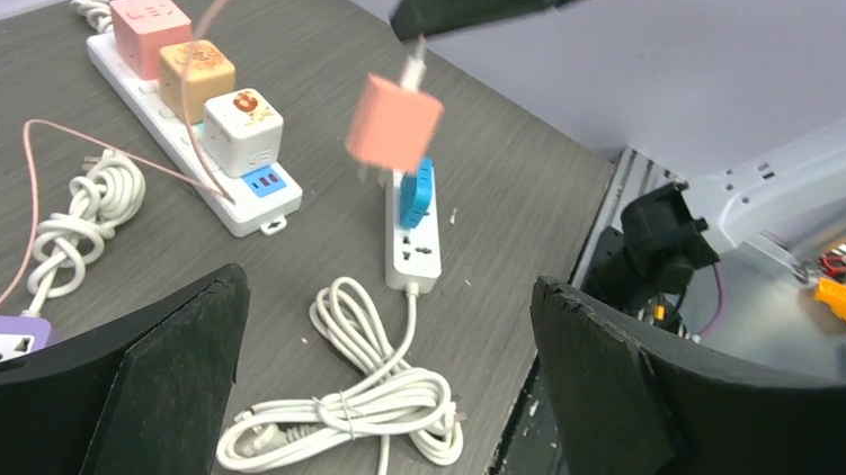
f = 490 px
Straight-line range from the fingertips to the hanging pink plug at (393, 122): thirteen centimetres.
